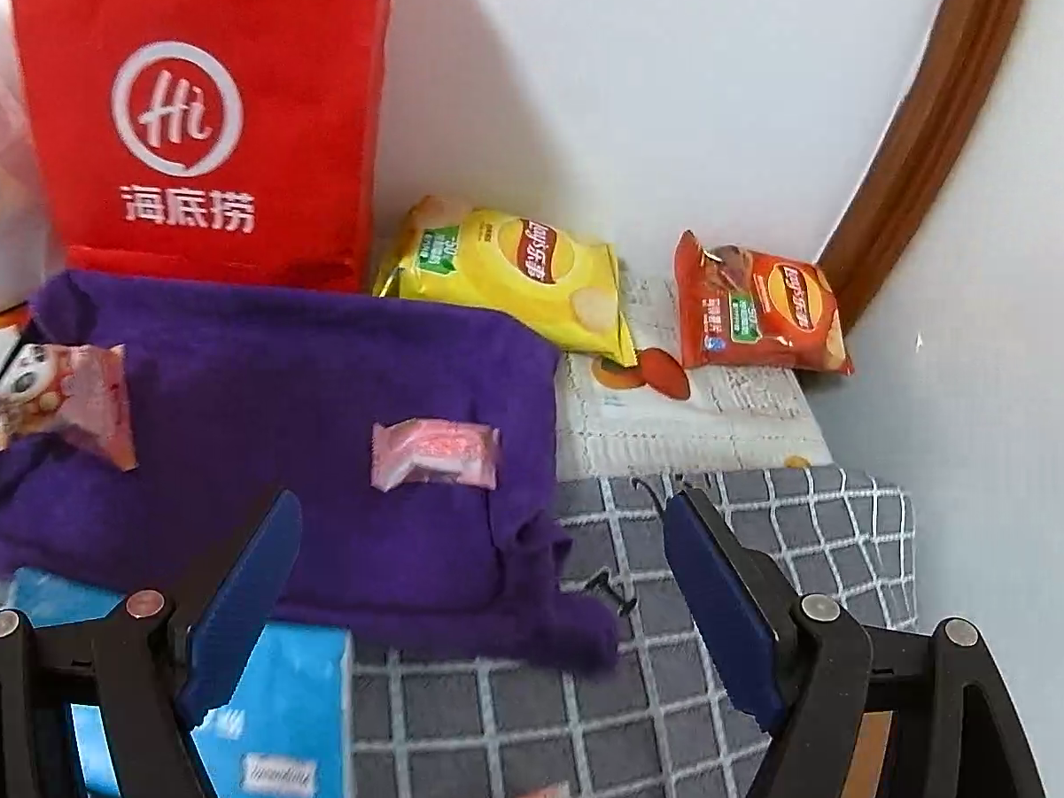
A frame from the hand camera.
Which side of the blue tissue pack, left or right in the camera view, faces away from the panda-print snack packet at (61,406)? Right
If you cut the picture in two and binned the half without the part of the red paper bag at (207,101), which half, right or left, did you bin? Right
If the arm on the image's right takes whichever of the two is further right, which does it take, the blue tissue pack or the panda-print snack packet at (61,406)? The blue tissue pack
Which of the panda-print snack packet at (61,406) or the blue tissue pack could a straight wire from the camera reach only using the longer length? The panda-print snack packet
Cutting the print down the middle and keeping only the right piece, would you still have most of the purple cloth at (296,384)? No
